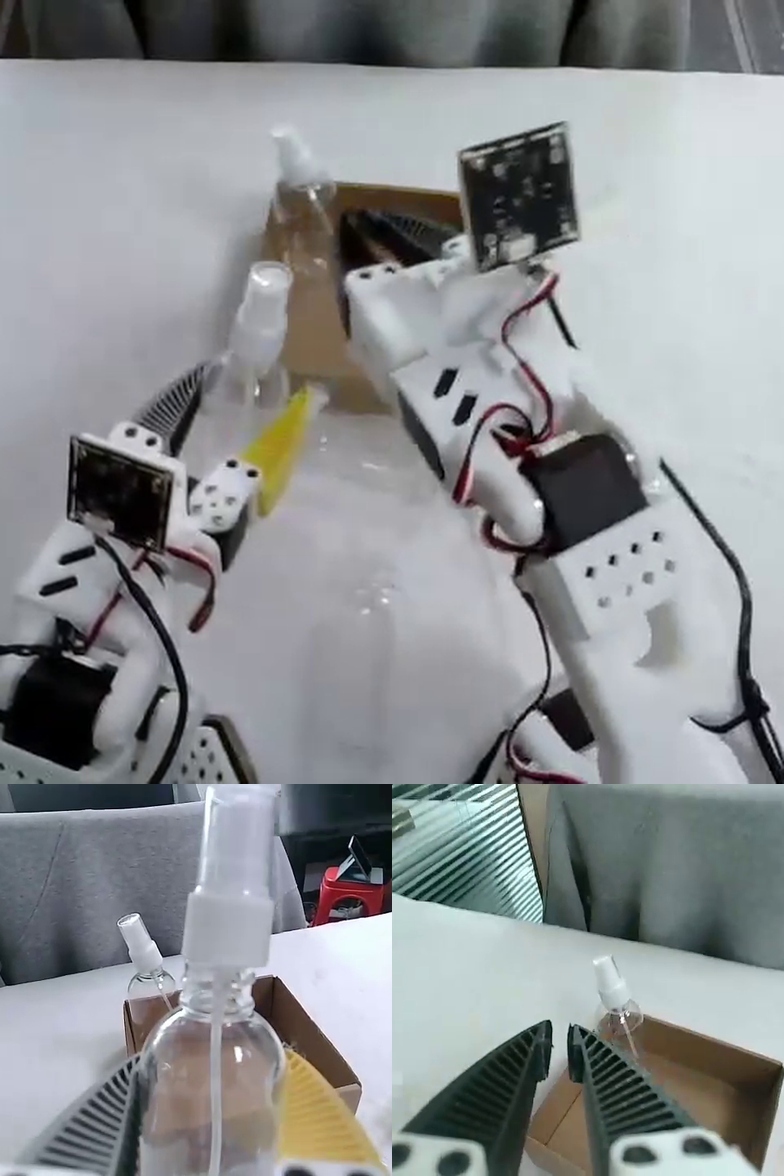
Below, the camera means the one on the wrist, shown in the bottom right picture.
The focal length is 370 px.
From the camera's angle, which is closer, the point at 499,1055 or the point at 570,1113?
the point at 499,1055

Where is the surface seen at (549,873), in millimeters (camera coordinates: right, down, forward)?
(-64, -175, 605)

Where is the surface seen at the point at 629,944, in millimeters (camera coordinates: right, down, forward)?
(60, -52, 535)

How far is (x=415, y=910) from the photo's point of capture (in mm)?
678

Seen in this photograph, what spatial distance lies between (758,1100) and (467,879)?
0.84 meters

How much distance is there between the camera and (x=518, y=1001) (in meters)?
0.47

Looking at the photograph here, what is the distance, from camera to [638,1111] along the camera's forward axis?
9.1 cm

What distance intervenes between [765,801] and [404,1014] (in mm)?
482

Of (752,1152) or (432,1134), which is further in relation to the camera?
(752,1152)

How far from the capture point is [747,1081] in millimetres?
341

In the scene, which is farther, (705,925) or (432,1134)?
(705,925)

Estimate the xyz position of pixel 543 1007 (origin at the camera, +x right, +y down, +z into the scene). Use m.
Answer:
(-0.056, 0.034, 0.458)

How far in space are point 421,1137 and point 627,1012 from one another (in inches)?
9.27

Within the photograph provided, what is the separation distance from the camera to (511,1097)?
0.10m

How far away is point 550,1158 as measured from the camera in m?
0.28

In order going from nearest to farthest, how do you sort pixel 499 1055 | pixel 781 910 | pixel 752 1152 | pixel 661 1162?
pixel 661 1162 < pixel 499 1055 < pixel 752 1152 < pixel 781 910

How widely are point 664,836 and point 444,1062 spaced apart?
0.37m

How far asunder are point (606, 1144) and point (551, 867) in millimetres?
560

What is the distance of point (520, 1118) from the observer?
0.326 feet

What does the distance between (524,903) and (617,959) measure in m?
0.73

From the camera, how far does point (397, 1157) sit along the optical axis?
71 millimetres

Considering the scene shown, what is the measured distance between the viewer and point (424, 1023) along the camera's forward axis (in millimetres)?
459

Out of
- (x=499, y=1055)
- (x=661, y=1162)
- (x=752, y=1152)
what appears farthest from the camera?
(x=752, y=1152)
